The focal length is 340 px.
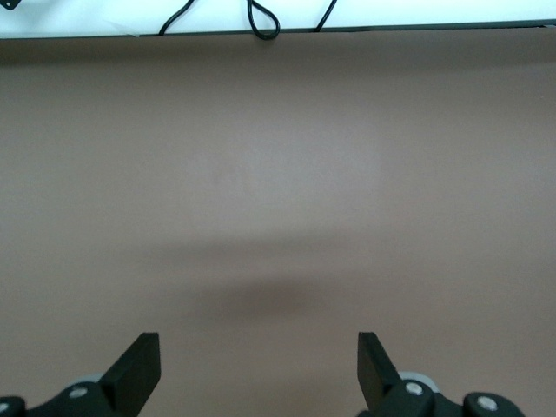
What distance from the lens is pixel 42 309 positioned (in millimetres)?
482

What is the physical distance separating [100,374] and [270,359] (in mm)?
254

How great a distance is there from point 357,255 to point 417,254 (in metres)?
0.089

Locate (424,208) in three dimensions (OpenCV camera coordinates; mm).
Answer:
(210, -5, 490)

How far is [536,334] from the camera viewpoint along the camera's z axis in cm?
50.7

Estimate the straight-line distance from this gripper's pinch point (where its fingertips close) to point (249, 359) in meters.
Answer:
0.370

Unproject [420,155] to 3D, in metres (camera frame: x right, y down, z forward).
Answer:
(0.202, -0.081, 0.484)

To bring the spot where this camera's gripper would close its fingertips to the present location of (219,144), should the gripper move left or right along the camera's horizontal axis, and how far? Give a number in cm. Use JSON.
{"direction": "left", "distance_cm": 7.6}

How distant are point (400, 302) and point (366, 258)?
86 mm

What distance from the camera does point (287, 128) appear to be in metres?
0.477

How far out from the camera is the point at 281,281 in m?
0.492

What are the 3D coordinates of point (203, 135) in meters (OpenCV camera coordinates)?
(-0.108, -0.109, 0.474)

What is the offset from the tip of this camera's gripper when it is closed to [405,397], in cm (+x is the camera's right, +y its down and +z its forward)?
(4.8, -0.7, -6.4)

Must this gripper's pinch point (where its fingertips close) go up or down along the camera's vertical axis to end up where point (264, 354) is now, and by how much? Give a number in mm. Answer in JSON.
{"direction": "down", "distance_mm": 148}

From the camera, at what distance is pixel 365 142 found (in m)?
0.481

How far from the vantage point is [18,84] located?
0.461 m

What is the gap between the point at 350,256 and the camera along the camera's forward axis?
0.492 m

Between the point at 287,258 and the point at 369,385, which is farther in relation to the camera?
the point at 287,258

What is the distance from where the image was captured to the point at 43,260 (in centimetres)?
47.8

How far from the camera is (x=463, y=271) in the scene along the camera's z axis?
49.8 cm

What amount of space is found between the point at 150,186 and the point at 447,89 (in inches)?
17.57

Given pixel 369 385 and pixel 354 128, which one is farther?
pixel 354 128

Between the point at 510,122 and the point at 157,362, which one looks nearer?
the point at 157,362

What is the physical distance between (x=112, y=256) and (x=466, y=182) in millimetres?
525

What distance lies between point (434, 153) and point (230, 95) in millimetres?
304
